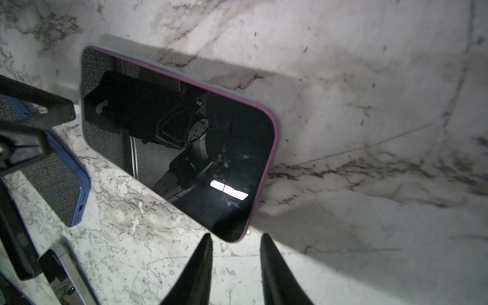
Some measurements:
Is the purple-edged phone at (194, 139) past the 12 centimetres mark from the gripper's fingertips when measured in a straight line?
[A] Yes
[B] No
B
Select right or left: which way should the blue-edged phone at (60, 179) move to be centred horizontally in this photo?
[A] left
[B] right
B
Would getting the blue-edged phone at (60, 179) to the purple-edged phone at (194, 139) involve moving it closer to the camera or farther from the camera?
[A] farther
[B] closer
B
